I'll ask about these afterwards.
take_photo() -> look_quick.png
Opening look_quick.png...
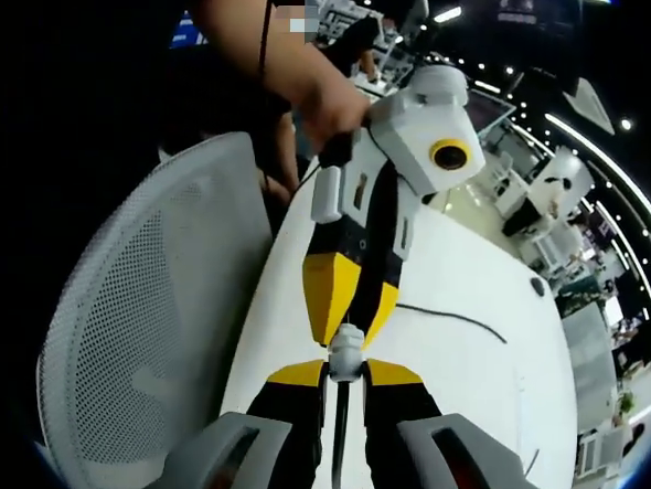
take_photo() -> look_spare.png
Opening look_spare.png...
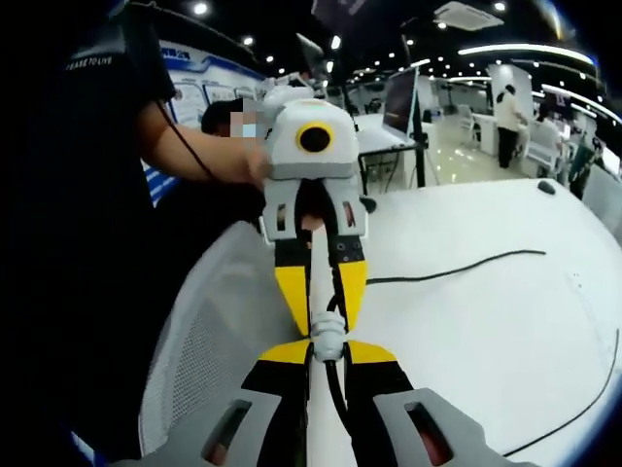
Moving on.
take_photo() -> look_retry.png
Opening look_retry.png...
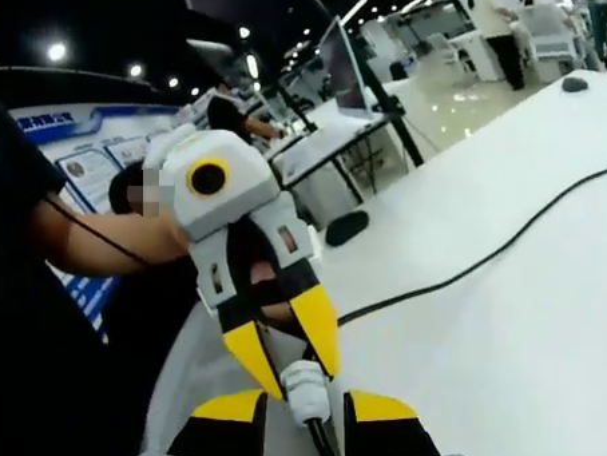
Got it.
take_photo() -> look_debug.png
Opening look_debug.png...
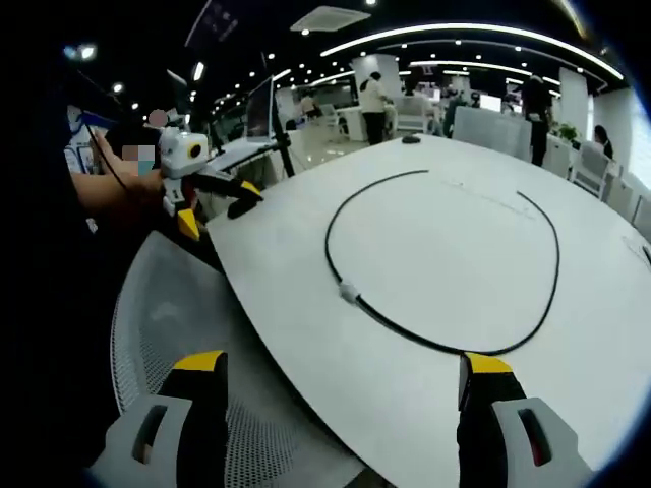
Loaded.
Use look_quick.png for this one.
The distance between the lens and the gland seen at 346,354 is 111 millimeters.
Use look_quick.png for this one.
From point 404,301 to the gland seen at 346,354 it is 293 millimeters.
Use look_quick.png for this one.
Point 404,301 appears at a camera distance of 374 millimeters.
